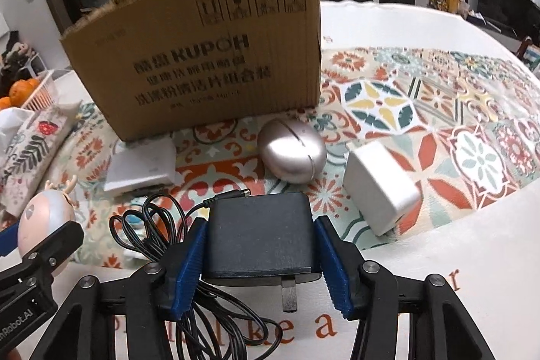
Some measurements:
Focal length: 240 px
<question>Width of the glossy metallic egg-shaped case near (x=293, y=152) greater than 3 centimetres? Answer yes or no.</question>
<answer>Yes.</answer>
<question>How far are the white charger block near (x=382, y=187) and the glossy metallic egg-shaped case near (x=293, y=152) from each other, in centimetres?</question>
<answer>6.9 centimetres.</answer>
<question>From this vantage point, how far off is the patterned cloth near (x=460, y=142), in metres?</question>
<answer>0.183 metres.</answer>
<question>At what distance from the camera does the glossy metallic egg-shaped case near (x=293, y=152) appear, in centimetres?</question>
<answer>17.2 centimetres.</answer>
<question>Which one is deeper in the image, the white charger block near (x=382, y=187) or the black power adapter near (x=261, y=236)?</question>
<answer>The white charger block.</answer>
